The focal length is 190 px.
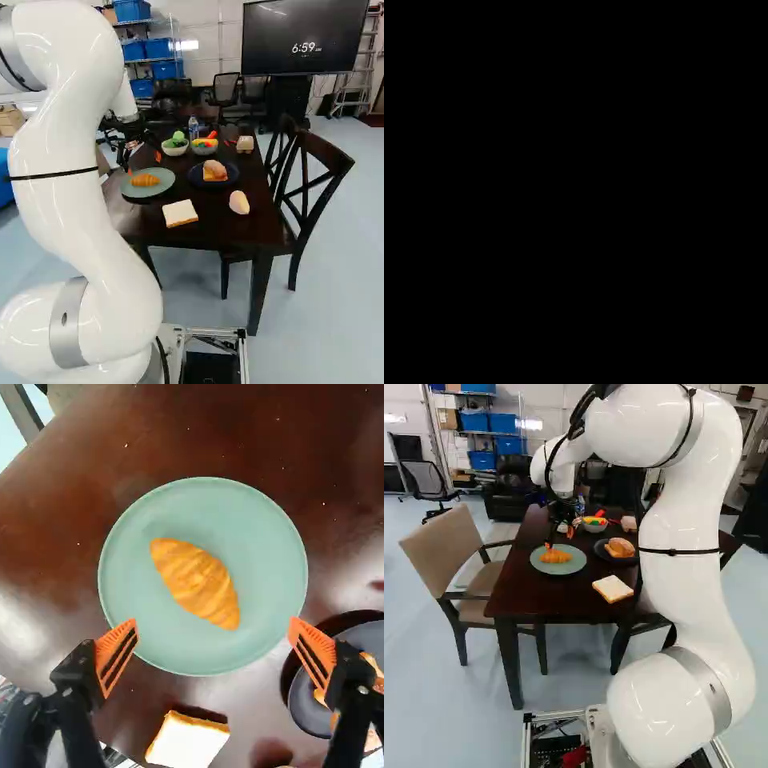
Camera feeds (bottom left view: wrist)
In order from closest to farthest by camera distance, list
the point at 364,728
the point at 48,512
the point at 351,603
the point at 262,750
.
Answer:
the point at 364,728 < the point at 48,512 < the point at 351,603 < the point at 262,750

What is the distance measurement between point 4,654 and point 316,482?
47.3 centimetres

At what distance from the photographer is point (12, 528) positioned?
0.784 ft

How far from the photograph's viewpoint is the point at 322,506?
22.3 centimetres

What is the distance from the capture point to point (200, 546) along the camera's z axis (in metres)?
0.234

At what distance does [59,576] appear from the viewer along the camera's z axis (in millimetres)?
254

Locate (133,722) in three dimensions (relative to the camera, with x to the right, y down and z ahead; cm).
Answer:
(-9.9, 24.7, 32.2)

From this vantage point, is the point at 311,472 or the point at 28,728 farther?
the point at 311,472

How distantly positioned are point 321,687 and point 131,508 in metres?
0.230

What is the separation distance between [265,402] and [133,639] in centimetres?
27.5

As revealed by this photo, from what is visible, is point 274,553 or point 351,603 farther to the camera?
point 351,603

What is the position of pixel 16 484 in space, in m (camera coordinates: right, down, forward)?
(-0.188, -0.099, 0.226)

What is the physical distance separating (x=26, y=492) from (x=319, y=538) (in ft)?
1.140

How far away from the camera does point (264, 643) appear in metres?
0.262

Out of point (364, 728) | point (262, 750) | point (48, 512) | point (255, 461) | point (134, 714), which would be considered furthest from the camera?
point (262, 750)

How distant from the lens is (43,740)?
0.105 metres

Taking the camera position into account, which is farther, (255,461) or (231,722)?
(231,722)

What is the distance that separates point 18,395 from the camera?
32.6cm

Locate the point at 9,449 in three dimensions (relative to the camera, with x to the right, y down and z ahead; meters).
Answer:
(-0.770, -0.532, 0.881)

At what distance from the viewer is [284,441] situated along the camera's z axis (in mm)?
206

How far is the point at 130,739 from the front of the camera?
1.097 ft

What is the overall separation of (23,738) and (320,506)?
31.5cm

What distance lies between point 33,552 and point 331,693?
32.2 cm
